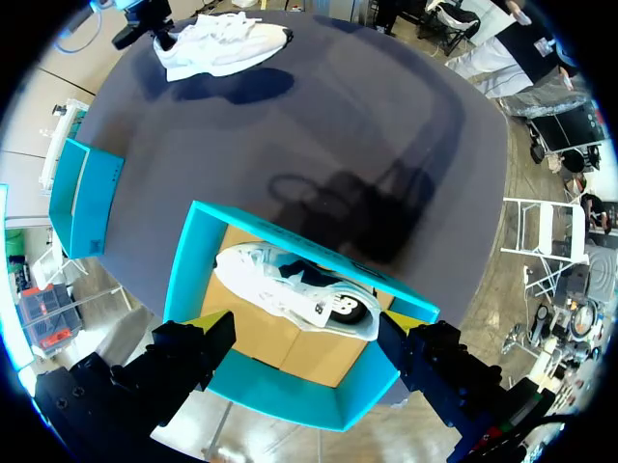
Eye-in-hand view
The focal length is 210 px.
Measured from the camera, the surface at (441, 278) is 373 mm away.
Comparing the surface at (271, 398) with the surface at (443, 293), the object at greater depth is the surface at (443, 293).
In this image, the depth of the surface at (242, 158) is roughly 369 mm.
